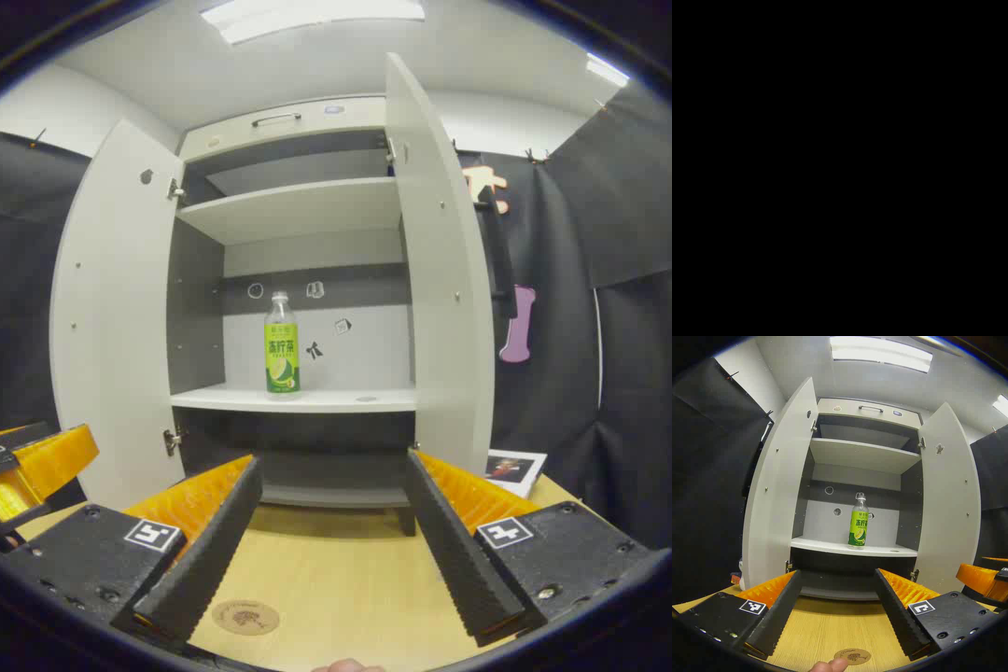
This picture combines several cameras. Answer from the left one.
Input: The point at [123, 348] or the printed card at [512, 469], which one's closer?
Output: The point at [123, 348], it seems.
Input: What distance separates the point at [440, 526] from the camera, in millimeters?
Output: Looks like 85 mm.
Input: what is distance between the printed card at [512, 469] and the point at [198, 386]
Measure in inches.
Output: It's about 27.9 in.
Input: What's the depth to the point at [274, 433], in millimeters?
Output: Its depth is about 772 mm.
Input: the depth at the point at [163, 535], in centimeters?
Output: Depth: 5.9 cm.
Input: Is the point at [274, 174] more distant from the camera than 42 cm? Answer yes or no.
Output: yes
